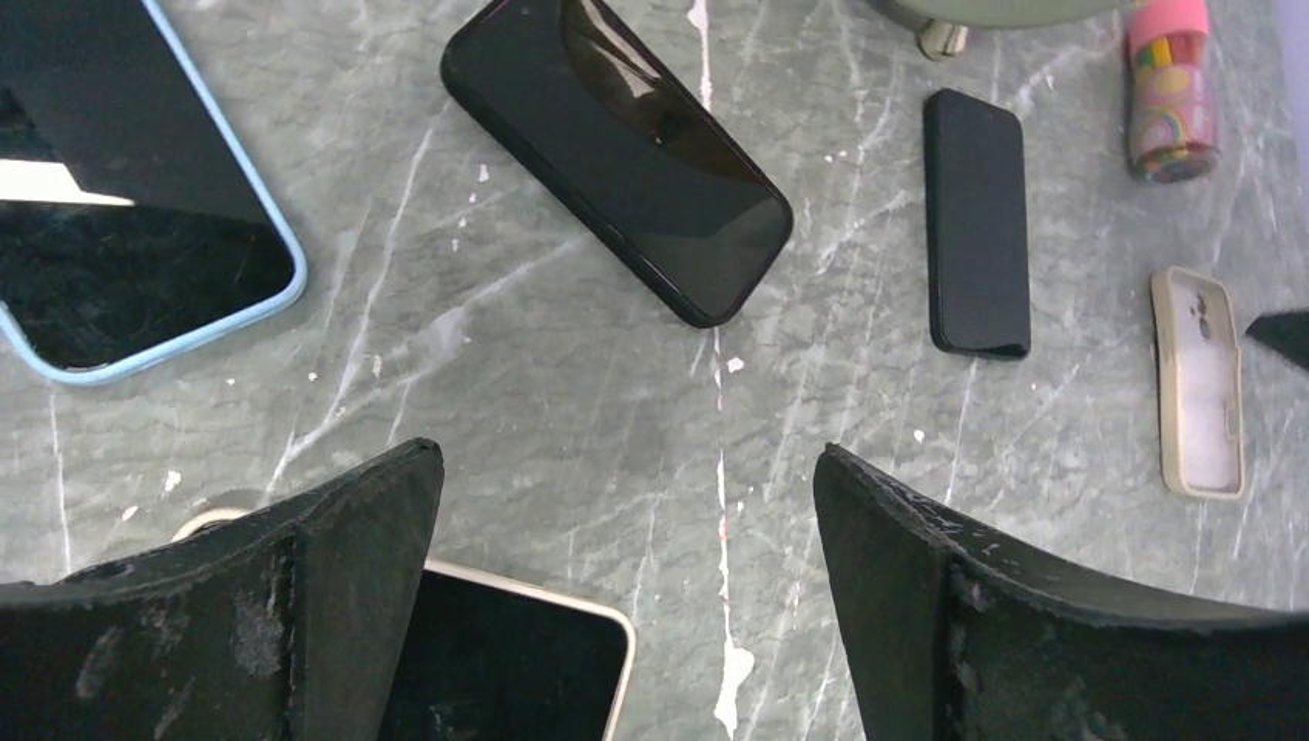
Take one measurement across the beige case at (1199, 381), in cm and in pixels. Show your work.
Real span: about 15.7 cm
Edge pixels: (1193, 272), (1206, 496)
Span in the image = sqrt((1206 - 1193)^2 + (496 - 272)^2) = 224 px
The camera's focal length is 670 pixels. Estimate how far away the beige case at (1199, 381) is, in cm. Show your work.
Distance = focal length * real span / span in the image = 670 * 15.7 / 224 = 47.0 cm
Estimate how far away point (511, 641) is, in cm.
22.3
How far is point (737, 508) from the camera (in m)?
0.281
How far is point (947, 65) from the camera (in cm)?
38.1
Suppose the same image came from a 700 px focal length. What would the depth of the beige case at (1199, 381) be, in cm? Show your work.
Distance = focal length * real span / span in the image = 700 * 15.7 / 224 = 49.1 cm
